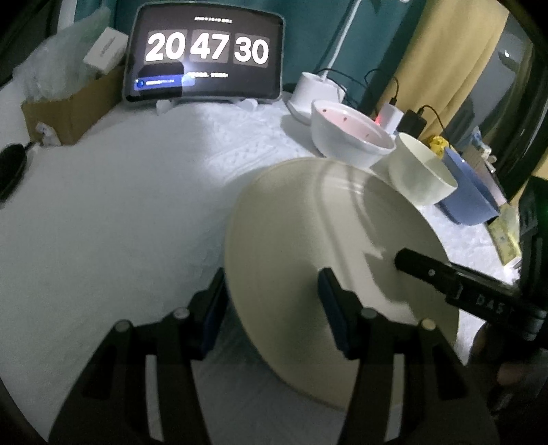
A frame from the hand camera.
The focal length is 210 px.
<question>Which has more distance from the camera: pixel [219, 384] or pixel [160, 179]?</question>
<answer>pixel [160, 179]</answer>
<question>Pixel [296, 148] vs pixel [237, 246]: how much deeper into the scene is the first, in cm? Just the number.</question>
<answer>14.3</answer>
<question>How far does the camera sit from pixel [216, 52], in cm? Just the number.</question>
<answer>23.0</answer>
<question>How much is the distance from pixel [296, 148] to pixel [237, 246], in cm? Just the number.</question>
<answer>18.4</answer>
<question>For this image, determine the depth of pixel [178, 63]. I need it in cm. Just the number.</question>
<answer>21.3</answer>
